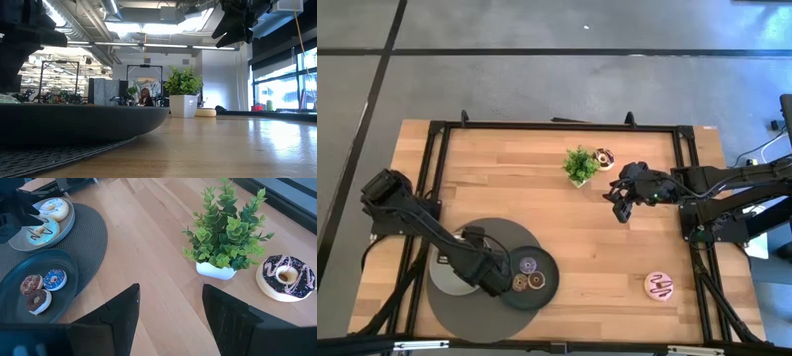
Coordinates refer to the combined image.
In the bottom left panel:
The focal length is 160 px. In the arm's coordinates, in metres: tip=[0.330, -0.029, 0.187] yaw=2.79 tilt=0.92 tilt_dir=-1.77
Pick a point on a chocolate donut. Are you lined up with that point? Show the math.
Chocolate donut: pixel (286, 277)
Where the gripper would land if lowered straight down: (187, 334)
Offset right in the image ~ 0.173 m
Offset up in the image ~ 0.080 m
Image right, in the arm's axes = (cos(yaw), sin(yaw)) = (cos(2.79), sin(2.79)) = (-0.939, 0.344)
Image up, in the arm's axes = (-sin(yaw), cos(yaw)) = (-0.344, -0.939)
Move = offset right * image right + offset up * image up = 0.173 * (-0.939, 0.344) + 0.080 * (-0.344, -0.939) = (-0.190, -0.016) m
New position = tip + move = (0.330, -0.029) + (-0.190, -0.016) = (0.140, -0.045) m
Distance to move = sqrt((-0.190)**2 + (-0.016)**2) = 0.191 m
Lined up (within 0.02 m)? 0.191 >= 0.02, so no
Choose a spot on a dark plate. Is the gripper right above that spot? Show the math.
Dark plate: pixel (20, 267)
Where the gripper would land if lowered straight down: (187, 334)
Offset right in the image ~ -0.368 m
Offset up in the image ~ 0.148 m
Image right, in the arm's axes = (cos(yaw), sin(yaw)) = (cos(2.79), sin(2.79)) = (-0.939, 0.344)
Image up, in the arm's axes = (-sin(yaw), cos(yaw)) = (-0.344, -0.939)
Move = offset right * image right + offset up * image up = -0.368 * (-0.939, 0.344) + 0.148 * (-0.344, -0.939) = (0.295, -0.266) m
New position = tip + move = (0.330, -0.029) + (0.295, -0.266) = (0.625, -0.295) m
Distance to move = sqrt(0.295**2 + (-0.266)**2) = 0.397 m
Lined up (within 0.02 m)? 0.397 >= 0.02, so no
